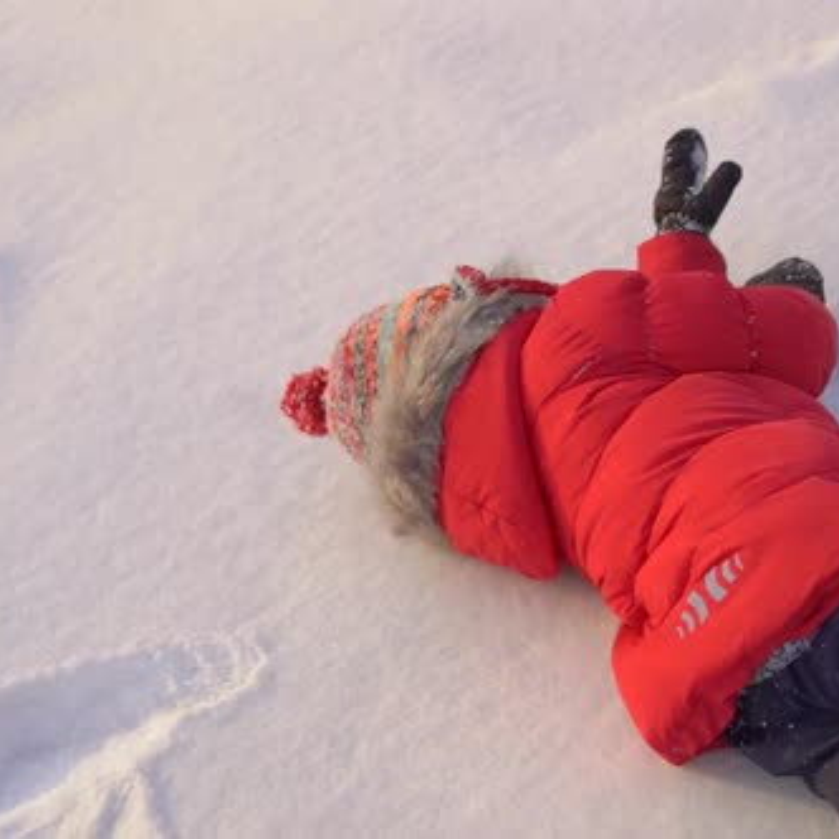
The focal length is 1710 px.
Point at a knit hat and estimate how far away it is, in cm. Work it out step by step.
Position in the image: (385, 355)
Edge pixels: (296, 425), (539, 281)
Apparent size = √((539 − 296)² + (425 − 281)²) = 282 px
True size ≈ 28.1 cm
Depth = focal length × true size ÷ apparent size = 1710 × 28.1 ÷ 282 = 170.4 cm
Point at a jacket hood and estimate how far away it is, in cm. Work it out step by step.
Position in the image: (430, 403)
Edge pixels: (392, 521), (476, 291)
Apparent size = √((476 − 392)² + (521 − 291)²) = 245 px
True size ≈ 23.5 cm
Depth = focal length × true size ÷ apparent size = 1710 × 23.5 ÷ 245 = 164.0 cm
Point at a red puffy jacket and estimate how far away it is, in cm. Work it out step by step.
Position in the image: (676, 476)
Edge pixels: (549, 299), (797, 638)
Apparent size = √((797 − 549)² + (638 − 299)²) = 420 px
True size ≈ 38.9 cm
Depth = focal length × true size ÷ apparent size = 1710 × 38.9 ÷ 420 = 158.4 cm
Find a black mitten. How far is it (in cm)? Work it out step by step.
Position in the image: (691, 185)
Edge pixels: (688, 228), (696, 132)
Apparent size = √((696 − 688)² + (228 − 132)²) = 96 px
True size ≈ 10.6 cm
Depth = focal length × true size ÷ apparent size = 1710 × 10.6 ÷ 96 = 188.8 cm
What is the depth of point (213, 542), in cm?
177.5
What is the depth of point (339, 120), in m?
2.224
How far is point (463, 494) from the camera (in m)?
1.639
